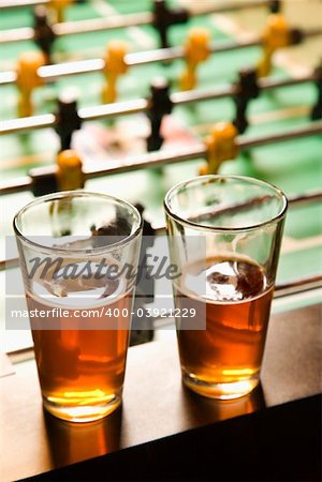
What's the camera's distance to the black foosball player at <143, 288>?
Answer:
47.3 inches
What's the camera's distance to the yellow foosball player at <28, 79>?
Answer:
68.8 inches
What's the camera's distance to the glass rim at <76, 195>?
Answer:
43.4 inches
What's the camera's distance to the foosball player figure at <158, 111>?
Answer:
64.8 inches
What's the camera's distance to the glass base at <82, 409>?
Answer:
42.6 inches
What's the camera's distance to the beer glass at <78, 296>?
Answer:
40.9 inches
